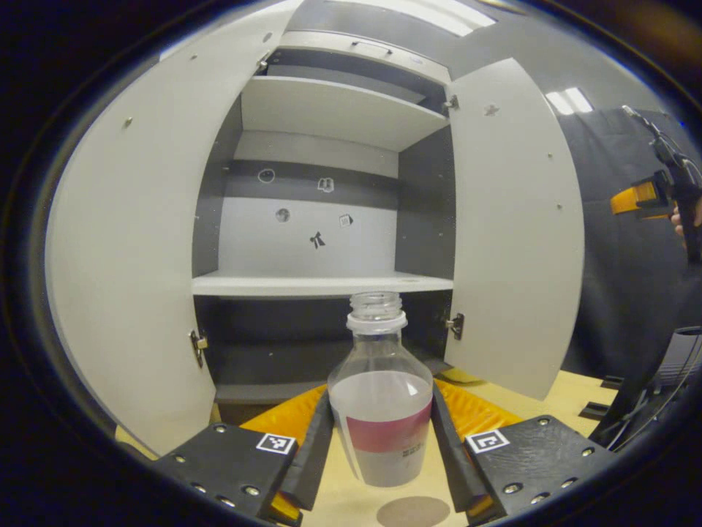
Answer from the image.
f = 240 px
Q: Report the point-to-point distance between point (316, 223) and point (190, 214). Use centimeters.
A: Around 38.0 centimetres
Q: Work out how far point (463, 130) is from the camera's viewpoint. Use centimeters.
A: Around 40.3 centimetres
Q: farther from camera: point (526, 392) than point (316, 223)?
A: No
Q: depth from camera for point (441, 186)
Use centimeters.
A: Around 50.0 centimetres
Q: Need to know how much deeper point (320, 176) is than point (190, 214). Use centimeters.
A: Around 34.5 centimetres
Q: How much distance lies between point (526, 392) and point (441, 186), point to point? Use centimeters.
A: Around 52.9 centimetres
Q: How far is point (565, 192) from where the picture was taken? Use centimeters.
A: Around 21.5 centimetres
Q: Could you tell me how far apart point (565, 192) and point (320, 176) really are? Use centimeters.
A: Around 57.7 centimetres
